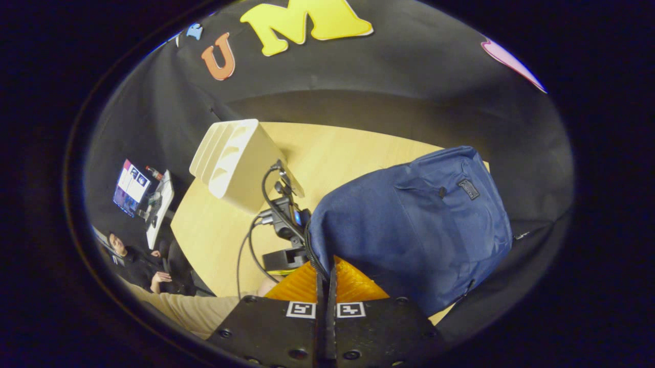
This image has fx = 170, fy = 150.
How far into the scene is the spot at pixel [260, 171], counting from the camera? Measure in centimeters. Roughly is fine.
39 centimeters
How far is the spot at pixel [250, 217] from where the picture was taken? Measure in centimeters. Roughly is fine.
45 centimeters
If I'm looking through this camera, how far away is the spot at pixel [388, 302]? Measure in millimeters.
64 millimeters
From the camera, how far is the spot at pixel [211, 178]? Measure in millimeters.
356 millimeters
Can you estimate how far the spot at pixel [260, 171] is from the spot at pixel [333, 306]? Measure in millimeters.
385 millimeters
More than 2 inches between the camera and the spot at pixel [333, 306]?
yep
